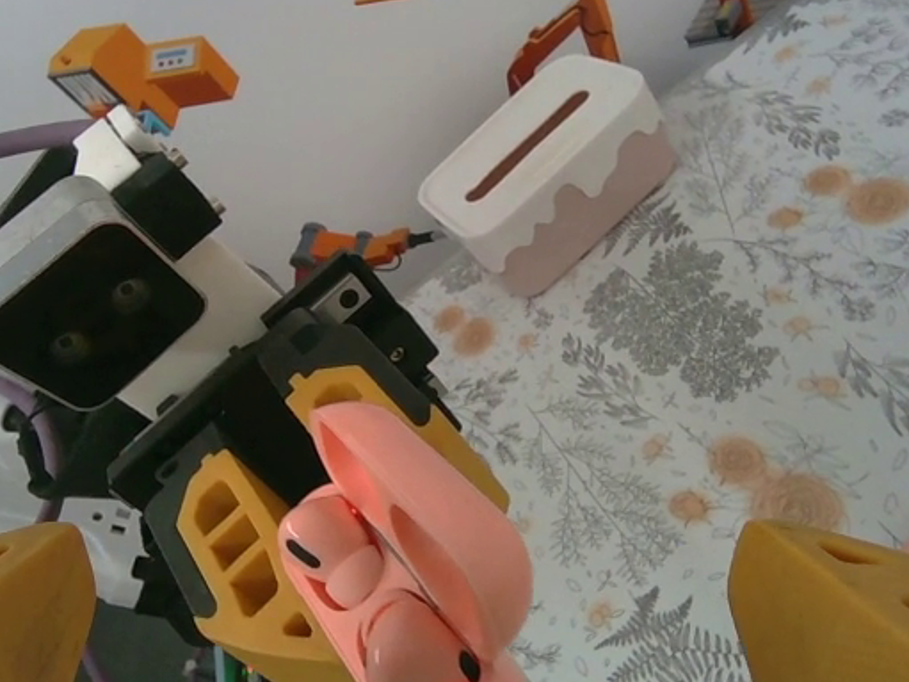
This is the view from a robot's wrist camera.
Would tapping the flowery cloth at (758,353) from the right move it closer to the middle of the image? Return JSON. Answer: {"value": "yes"}
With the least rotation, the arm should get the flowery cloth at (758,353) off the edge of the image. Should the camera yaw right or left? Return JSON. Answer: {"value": "left"}
